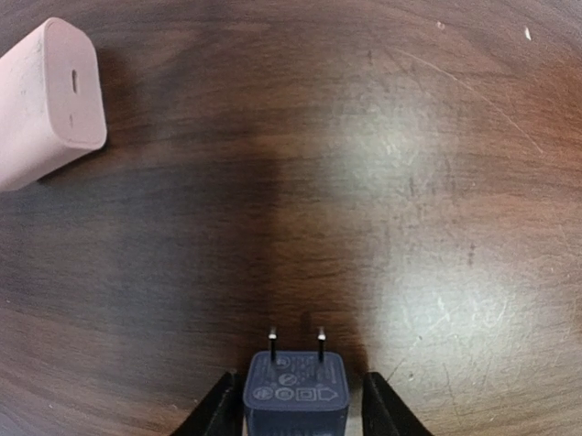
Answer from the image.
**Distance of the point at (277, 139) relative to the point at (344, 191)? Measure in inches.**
approx. 0.9 in

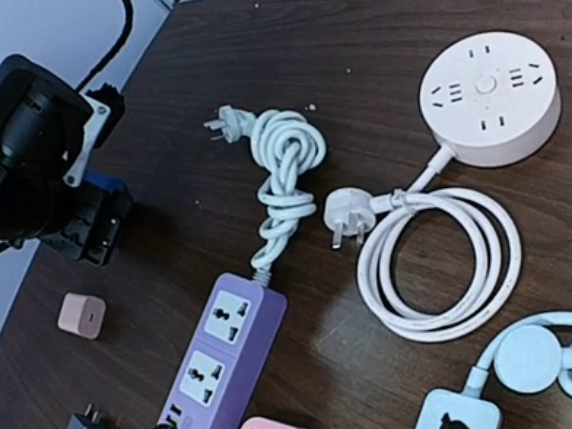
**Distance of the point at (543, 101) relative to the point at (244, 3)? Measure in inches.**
approx. 16.8 in

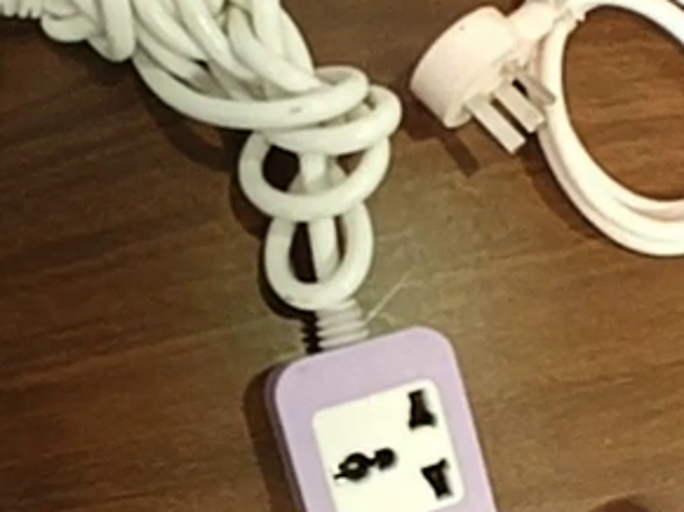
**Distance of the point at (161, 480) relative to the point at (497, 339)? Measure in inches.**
approx. 4.3 in

